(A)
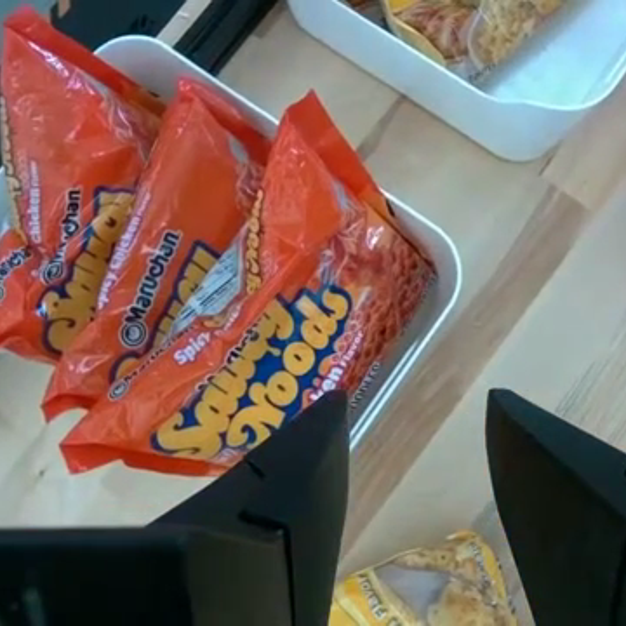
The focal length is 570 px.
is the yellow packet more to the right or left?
right
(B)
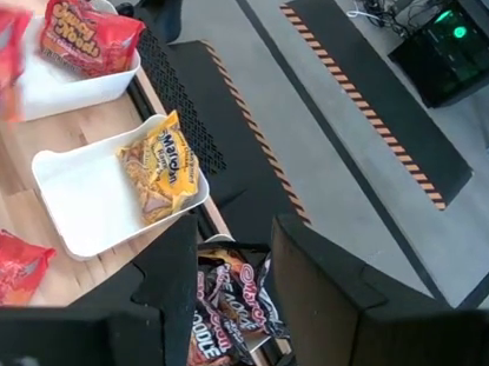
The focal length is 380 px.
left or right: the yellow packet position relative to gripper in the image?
left
